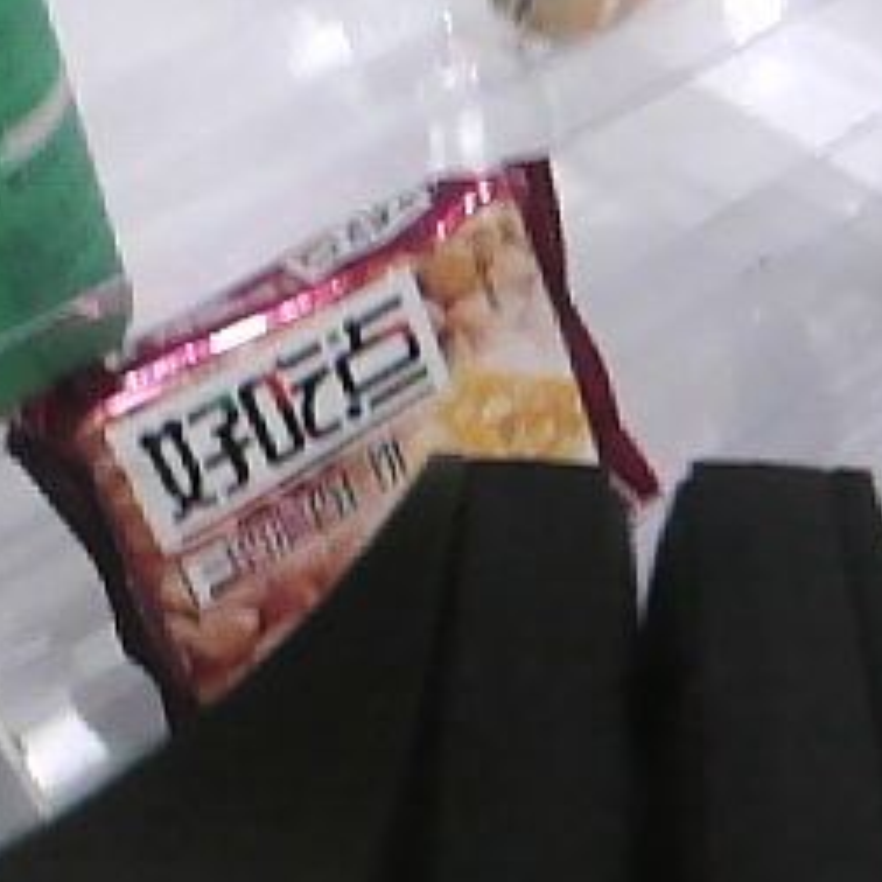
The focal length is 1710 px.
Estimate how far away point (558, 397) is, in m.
0.45
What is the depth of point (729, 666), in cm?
9.0
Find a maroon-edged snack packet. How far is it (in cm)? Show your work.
Position in the image: (222, 463)
Opposite edges: (89, 551), (580, 319)
Size in the image = √((580 - 89)² + (551 - 319)²) = 543 px
Physical size ≈ 13.4 cm
Distance = focal length × physical size / size in the image = 1710 × 13.4 / 543 = 42.2 cm
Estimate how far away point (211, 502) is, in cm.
38.6
